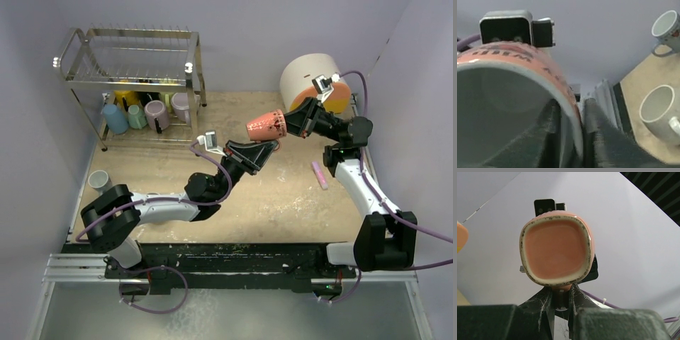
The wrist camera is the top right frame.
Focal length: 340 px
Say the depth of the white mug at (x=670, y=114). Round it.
around 0.56 meters

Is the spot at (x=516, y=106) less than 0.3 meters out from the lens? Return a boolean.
true

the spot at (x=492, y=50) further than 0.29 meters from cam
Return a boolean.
false

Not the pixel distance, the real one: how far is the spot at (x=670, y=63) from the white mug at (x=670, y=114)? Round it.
around 0.25 meters

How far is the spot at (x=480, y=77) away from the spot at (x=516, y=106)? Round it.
around 0.03 meters

